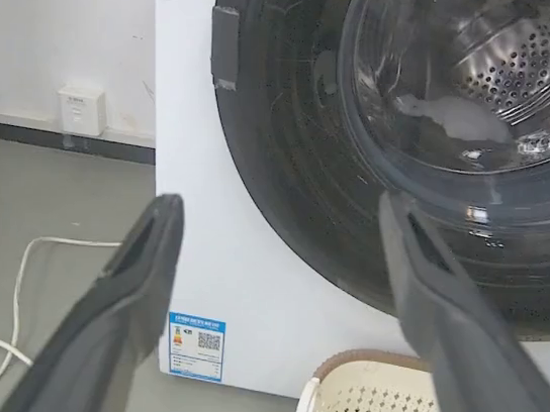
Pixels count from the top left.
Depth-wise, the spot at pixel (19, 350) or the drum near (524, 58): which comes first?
the drum near (524, 58)
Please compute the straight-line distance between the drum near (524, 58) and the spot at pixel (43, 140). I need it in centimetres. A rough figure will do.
roughly 108 cm
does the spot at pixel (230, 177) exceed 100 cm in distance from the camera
no
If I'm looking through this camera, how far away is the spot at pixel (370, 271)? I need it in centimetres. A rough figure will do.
roughly 46 cm
